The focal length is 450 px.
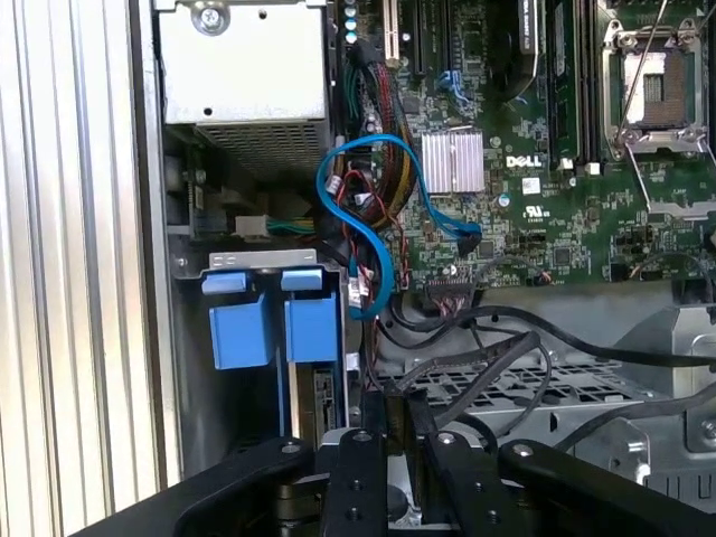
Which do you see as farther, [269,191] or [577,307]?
[577,307]

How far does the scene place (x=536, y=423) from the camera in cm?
25.2

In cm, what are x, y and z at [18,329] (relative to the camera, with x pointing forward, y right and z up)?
(32.3, -25.0, -4.1)

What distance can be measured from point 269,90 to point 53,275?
0.255 metres

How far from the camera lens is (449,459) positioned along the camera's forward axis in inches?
3.71

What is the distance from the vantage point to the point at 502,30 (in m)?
0.275

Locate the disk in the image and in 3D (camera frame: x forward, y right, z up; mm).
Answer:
(322,404), at (191, -15, -56)

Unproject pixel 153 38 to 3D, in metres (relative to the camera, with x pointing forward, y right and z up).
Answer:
(0.166, -0.077, 0.090)

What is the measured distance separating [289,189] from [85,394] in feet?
0.709

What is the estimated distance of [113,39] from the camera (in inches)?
12.73

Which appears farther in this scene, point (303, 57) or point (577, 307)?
point (577, 307)

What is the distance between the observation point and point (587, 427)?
23.2 centimetres

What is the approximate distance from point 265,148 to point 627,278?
0.917 feet

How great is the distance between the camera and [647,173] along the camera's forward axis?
0.331 meters

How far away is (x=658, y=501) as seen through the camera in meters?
0.079

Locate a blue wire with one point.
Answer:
(384, 260)

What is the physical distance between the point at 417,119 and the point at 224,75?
0.179 metres

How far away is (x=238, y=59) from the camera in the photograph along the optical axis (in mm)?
170
